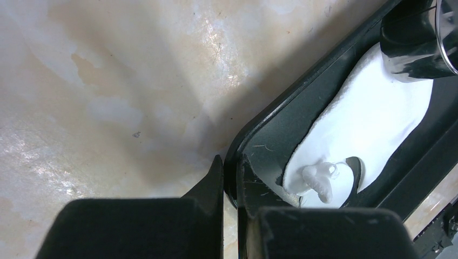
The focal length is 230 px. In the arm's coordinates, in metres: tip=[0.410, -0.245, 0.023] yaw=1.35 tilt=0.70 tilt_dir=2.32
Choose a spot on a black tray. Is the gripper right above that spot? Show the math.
Black tray: at (423, 159)
Going straight down, the gripper lands at: (232, 159)
Error right in the picture ≈ 0.265 m
Error up in the picture ≈ -0.057 m
Picture right, in the arm's axes = (cos(yaw), sin(yaw)) = (cos(1.35), sin(1.35)) = (0.219, 0.976)
Picture up, in the arm's axes = (-sin(yaw), cos(yaw)) = (-0.976, 0.219)
Move = error right · picture right + error up · picture up = 0.265 · (0.219, 0.976) + (-0.057) · (-0.976, 0.219) = (0.114, 0.246) m
New position = tip + move = (0.410, -0.245) + (0.114, 0.246) = (0.524, 0.001) m
Distance to move = √(0.114² + 0.246²) = 0.271 m
Lined up (within 0.02 m)? 0.271 ≥ 0.02, so no
